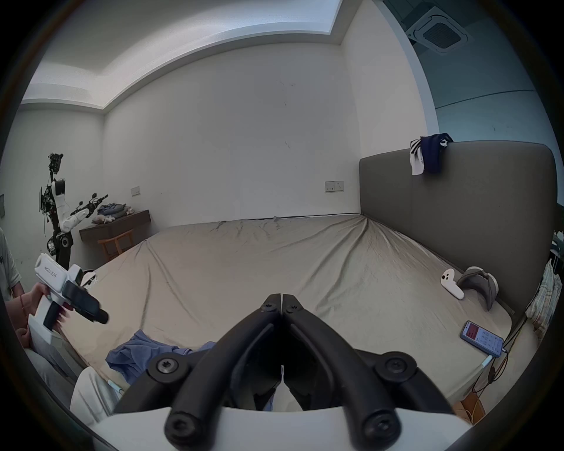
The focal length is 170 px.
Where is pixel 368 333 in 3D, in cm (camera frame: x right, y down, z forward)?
(20.9, 26.0, 31.3)

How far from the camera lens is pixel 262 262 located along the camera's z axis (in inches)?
28.49

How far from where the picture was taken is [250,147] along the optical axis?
1.35 m

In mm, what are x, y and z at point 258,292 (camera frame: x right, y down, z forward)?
(-78, 222, 524)

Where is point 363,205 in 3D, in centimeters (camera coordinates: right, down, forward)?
(72.5, -18.2, 137.1)

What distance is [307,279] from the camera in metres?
0.57

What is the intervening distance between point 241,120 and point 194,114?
50.0cm

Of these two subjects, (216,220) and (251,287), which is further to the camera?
(216,220)

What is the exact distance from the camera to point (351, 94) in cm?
117.4

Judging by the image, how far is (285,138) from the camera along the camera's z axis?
52.25 inches

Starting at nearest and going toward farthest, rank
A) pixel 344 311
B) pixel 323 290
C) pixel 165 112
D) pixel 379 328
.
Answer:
pixel 379 328 → pixel 344 311 → pixel 323 290 → pixel 165 112

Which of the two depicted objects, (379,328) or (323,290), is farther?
(323,290)

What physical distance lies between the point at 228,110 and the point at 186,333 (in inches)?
64.52

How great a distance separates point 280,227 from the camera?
1.20m

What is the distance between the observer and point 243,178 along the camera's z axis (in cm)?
143.1

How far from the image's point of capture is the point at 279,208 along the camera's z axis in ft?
4.93

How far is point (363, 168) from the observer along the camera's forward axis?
4.128 feet

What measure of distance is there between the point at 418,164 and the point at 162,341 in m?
1.08

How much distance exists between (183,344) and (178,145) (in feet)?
5.55

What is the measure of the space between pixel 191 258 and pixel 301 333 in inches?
35.33

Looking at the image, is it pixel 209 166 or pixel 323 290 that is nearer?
pixel 323 290

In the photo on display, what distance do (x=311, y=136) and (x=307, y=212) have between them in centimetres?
69.2

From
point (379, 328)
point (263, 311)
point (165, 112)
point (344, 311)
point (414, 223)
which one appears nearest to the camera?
point (263, 311)
